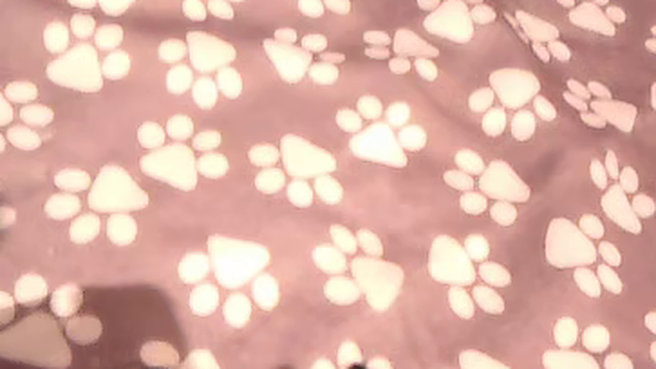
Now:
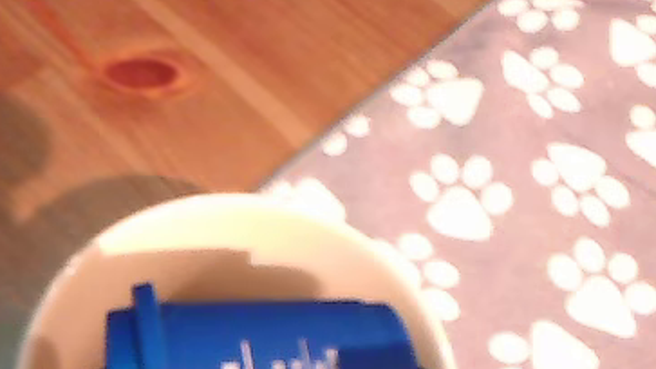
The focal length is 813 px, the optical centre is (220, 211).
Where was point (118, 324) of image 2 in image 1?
on the gripper
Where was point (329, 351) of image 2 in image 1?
out of view
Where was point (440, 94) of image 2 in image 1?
out of view
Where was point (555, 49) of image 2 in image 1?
out of view
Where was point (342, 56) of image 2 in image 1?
out of view
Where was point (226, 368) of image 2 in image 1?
out of view
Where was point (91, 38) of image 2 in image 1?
out of view
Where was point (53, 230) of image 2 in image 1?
out of view
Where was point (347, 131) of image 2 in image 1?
out of view
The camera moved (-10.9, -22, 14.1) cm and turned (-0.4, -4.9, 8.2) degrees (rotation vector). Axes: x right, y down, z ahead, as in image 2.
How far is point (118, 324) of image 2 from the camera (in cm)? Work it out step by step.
In image 1: it moves with the camera, so can't triangulate
Depth by eye ≈ 10.8 cm
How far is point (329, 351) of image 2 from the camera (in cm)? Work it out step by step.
In image 1: out of view, so can't triangulate
Depth by eye ≈ 10.9 cm
